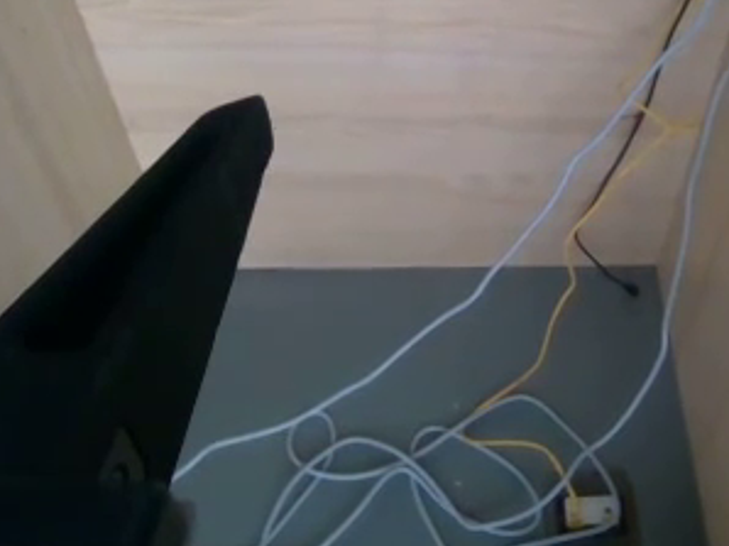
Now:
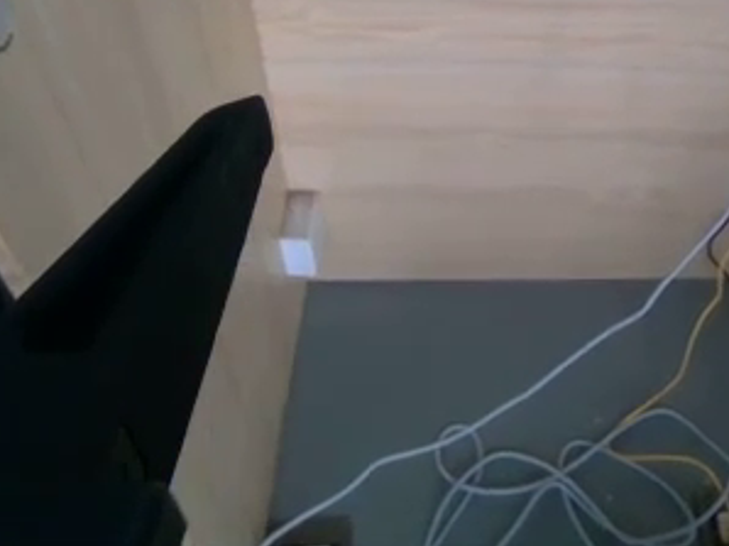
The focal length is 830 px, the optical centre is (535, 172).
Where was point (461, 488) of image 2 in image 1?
[308, 473]
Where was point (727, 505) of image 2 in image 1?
[568, 489]
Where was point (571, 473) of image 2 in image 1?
[420, 459]
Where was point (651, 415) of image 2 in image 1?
[510, 401]
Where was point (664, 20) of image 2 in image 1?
[486, 3]
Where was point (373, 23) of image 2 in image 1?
[194, 7]
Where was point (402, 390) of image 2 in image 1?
[264, 373]
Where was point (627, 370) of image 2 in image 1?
[490, 357]
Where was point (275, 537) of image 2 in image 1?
hidden
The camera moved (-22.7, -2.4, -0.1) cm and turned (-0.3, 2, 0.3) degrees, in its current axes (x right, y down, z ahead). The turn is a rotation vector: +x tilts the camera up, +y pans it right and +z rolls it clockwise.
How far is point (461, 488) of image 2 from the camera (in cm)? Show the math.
Match in image 1: (308, 473)
Lens distortion: small
Corrected for the turn = (308, 473) rotated by (0.3, -2, -0.3) degrees = (279, 472)
Shift in x = 279 - 461 = -182 px
Pixels from centre = 279 - 535 = -256 px
Depth = (focal length × move right - pixels from centre × move ahead) / shift = (830 × (-22.7) - (-256) × (-0.1)) / (-182) = (-18841 - 25.6) / (-182) = -18866.6 / (-182) = 103.7 cm
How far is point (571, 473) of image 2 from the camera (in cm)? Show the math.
Match in image 1: (420, 459)
Lens distortion: small
Corrected for the turn = (420, 459) rotated by (0.3, -2, -0.3) degrees = (392, 456)
Shift in x = 392 - 571 = -179 px
Pixels from centre = 392 - 535 = -143 px
Depth = (focal length × move right - pixels from centre × move ahead) / shift = (830 × (-22.7) - (-143) × (-0.1)) / (-179) = (-18841 - 14.3) / (-179) = -18855.3 / (-179) = 105.3 cm
